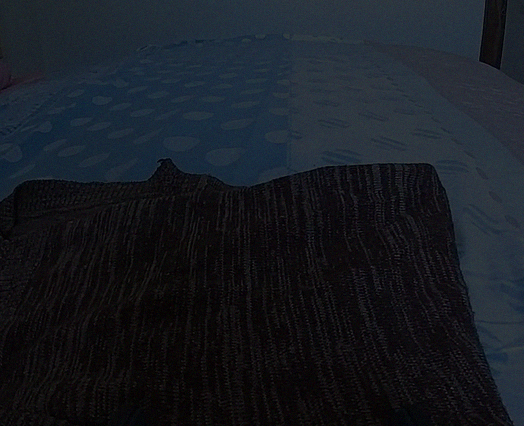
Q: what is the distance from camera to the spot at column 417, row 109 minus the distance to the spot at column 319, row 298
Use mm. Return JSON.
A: {"value_mm": 283}
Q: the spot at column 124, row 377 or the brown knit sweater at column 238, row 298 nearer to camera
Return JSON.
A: {"value": "spot at column 124, row 377"}
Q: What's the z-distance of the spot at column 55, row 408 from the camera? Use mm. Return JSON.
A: {"value_mm": 111}
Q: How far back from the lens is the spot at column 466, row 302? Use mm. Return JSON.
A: {"value_mm": 152}
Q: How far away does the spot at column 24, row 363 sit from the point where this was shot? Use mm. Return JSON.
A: {"value_mm": 131}
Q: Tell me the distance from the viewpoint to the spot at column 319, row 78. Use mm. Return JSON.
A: {"value_mm": 557}
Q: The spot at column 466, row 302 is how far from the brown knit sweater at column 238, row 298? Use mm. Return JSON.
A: {"value_mm": 97}
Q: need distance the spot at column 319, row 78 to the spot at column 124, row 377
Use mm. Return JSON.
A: {"value_mm": 518}
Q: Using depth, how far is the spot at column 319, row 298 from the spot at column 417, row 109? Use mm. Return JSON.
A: {"value_mm": 362}
